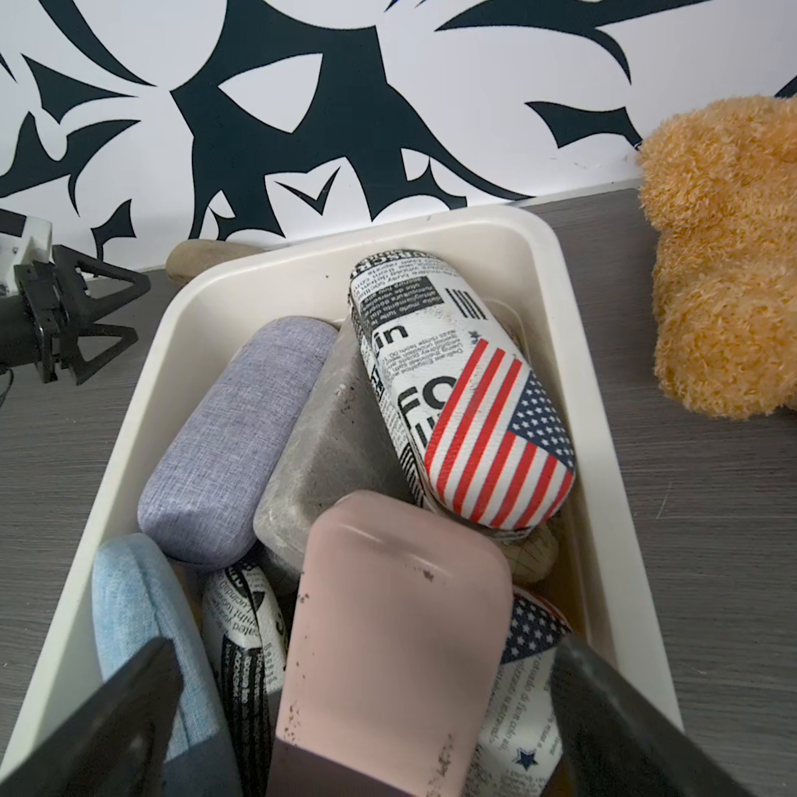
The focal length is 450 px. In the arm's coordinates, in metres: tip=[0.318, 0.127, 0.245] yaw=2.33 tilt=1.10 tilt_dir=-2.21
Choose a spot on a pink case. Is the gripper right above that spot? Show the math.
Pink case: at (399, 573)
Where the gripper would land: (426, 681)
Gap right in the image ~ -0.004 m
Gap up in the image ~ 0.026 m
Image right, in the arm's axes = (cos(yaw), sin(yaw)) = (cos(2.33), sin(2.33)) = (-0.688, 0.725)
Image up, in the arm's axes = (-sin(yaw), cos(yaw)) = (-0.725, -0.688)
Move = gap right * image right + gap up * image up = -0.004 * (-0.688, 0.725) + 0.026 * (-0.725, -0.688) = (-0.016, -0.021) m
Target = tip + move = (0.318, 0.127) + (-0.016, -0.021) = (0.302, 0.106) m
Length of the move = sqrt((-0.016)**2 + (-0.021)**2) = 0.026 m
Lined up (within 0.02 m)? 0.026 >= 0.02, so no
